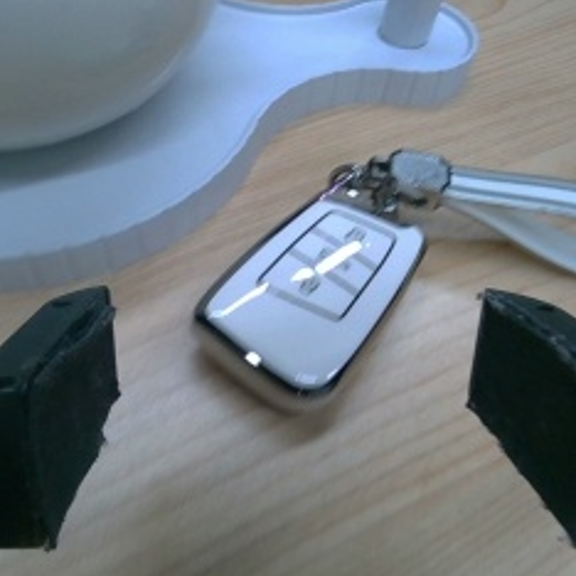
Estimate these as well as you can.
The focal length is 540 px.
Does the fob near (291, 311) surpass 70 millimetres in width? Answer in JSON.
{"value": false}

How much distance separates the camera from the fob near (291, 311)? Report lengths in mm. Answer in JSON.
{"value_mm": 133}

